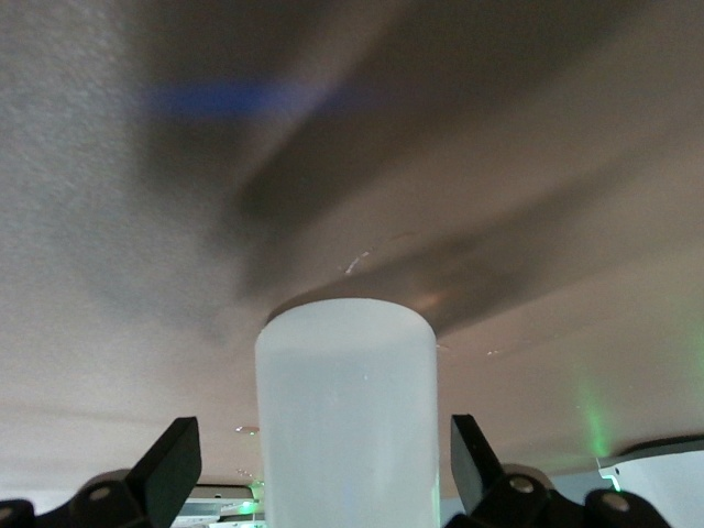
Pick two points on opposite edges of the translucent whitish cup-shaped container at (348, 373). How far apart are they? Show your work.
Actual size ≈ 6.3 cm
Edge pixels: (259, 416), (435, 411)
Size in pixels = √((435 - 259)² + (416 - 411)²) = 176 px
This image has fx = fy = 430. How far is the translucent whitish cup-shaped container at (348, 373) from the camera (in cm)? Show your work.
Distance from the camera = focal length · actual size / size in pixels = 430 · 6.3 / 176 = 15.4 cm
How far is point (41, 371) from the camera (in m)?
0.193
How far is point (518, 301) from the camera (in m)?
0.158
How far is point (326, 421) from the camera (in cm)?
13.7
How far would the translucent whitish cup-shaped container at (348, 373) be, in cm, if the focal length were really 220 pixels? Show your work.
Distance from the camera = focal length · actual size / size in pixels = 220 · 6.3 / 176 = 7.9 cm
